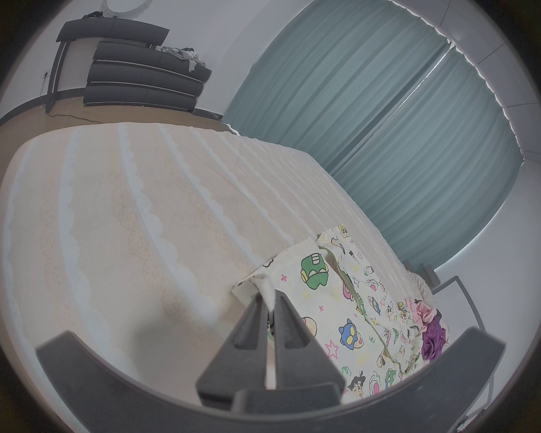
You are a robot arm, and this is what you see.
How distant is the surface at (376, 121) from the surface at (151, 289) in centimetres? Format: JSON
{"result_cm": 175.4}
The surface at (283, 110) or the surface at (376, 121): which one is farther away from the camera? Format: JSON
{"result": "surface at (283, 110)"}
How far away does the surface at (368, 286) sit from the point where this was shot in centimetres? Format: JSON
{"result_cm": 29.6}
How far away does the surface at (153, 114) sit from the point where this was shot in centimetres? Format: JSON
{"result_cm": 94.0}
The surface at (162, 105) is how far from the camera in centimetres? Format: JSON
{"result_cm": 104.4}
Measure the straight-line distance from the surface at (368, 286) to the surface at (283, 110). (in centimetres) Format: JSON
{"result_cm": 178.6}
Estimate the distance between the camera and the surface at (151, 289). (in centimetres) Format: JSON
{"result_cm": 8.3}
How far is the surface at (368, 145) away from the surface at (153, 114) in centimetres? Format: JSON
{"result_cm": 202.9}
